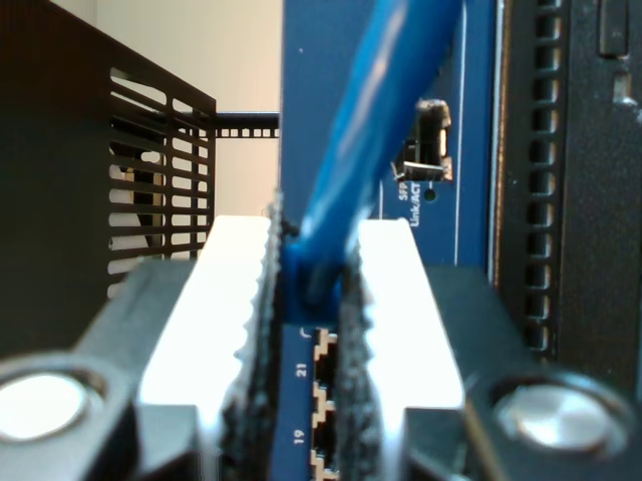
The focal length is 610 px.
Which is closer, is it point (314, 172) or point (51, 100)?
point (314, 172)

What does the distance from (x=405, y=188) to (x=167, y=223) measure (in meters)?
0.361

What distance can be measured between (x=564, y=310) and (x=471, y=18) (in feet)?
0.209

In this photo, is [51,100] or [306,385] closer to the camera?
[306,385]

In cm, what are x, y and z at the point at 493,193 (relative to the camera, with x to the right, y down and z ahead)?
(3.3, -0.9, 12.3)

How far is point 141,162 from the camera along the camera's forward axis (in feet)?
1.371

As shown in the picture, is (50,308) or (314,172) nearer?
(314,172)

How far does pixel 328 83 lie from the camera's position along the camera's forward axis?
5.31 inches

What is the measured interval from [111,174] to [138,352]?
1.077ft

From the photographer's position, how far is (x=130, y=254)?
406 millimetres

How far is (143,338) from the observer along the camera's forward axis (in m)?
0.074

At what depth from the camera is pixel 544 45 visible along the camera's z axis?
0.118 m

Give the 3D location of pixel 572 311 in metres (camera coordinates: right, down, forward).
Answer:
(0.045, 0.013, 0.113)

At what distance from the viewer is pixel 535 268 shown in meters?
0.116

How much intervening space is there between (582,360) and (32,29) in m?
0.285

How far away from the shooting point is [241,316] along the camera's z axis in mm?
79

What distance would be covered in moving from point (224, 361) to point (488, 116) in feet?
0.277

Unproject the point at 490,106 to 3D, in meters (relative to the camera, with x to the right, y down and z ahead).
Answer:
(0.034, -0.028, 0.129)

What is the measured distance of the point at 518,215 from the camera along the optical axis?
0.116 m

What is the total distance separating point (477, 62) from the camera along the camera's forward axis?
0.130m

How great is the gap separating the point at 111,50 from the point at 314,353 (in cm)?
29.9

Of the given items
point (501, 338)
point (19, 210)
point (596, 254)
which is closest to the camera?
point (501, 338)

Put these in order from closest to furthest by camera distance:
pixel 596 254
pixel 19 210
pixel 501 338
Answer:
pixel 501 338
pixel 596 254
pixel 19 210
